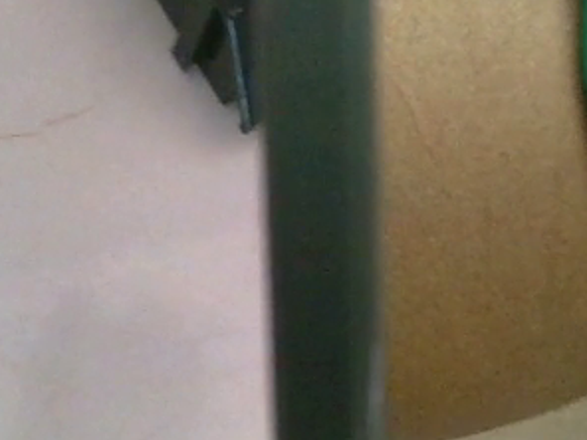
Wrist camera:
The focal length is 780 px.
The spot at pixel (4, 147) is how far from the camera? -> about 38.8cm
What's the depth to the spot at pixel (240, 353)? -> about 39.7cm
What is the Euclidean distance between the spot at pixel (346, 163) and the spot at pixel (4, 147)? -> about 37.9cm
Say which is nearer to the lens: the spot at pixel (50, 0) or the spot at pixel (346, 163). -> the spot at pixel (346, 163)
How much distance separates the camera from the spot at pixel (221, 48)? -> about 39.5cm
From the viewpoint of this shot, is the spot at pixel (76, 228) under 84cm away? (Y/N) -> Y
